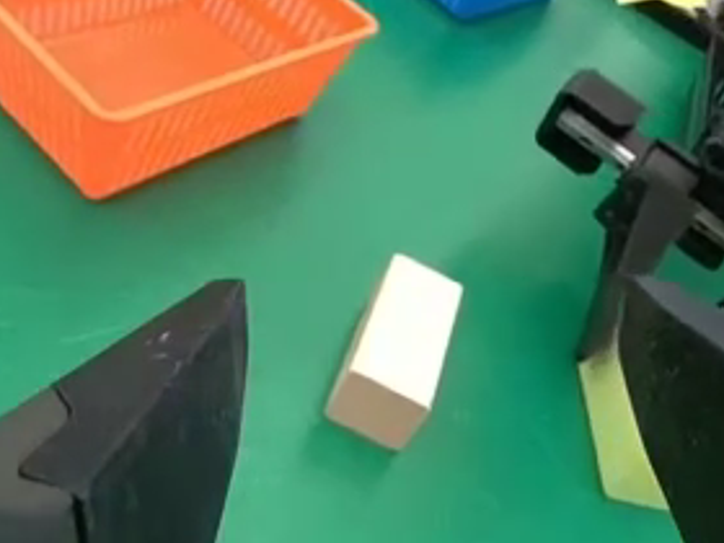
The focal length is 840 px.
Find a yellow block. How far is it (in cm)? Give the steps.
Pixel: (616, 438)
Edges: (591, 361), (638, 506)
Size in the image = √((638 - 591)² + (506 - 361)²) = 152 px
Actual size ≈ 6.0 cm
Depth = focal length · actual size / size in the image = 840 · 6.0 / 152 = 33.2 cm
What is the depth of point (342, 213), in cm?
37.7
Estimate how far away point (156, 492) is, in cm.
7.0
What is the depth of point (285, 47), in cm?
40.9
